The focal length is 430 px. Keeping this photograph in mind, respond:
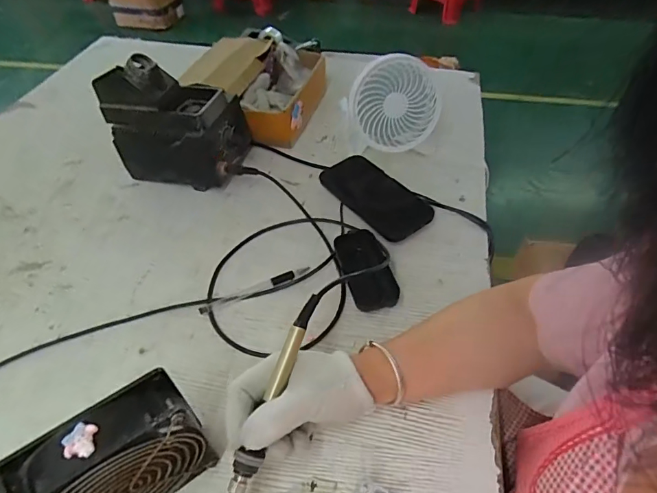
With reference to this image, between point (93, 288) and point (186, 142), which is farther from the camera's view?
point (186, 142)

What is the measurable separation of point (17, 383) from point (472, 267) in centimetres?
49.5

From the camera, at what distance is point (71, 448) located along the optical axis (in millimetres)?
284

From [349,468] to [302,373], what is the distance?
0.102 meters

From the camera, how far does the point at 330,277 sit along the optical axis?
1.716 ft

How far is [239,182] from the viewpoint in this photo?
0.600 meters

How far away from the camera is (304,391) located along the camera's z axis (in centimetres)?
34.4

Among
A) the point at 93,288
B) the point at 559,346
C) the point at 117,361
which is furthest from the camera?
the point at 93,288

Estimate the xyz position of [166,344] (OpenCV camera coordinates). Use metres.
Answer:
(-0.167, 0.102, 0.467)

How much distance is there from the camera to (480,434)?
1.293 feet

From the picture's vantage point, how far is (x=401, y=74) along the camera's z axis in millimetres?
562

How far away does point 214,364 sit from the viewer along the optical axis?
0.451 metres

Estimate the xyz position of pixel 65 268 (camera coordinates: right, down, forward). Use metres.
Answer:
(-0.304, 0.025, 0.533)

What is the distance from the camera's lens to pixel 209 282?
0.510 meters

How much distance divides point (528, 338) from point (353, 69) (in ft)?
2.210

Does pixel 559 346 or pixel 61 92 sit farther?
pixel 61 92

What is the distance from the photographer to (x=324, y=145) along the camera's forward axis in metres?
0.684

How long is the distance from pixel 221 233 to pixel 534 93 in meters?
2.092

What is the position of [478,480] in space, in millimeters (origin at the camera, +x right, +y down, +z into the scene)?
(131, 204, 369)

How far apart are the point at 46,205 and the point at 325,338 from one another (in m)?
0.417

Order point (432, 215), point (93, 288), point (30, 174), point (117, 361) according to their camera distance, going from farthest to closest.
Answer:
point (30, 174) → point (432, 215) → point (93, 288) → point (117, 361)

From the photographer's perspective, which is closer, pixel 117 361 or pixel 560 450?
pixel 560 450

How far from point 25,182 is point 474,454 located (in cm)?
66.2
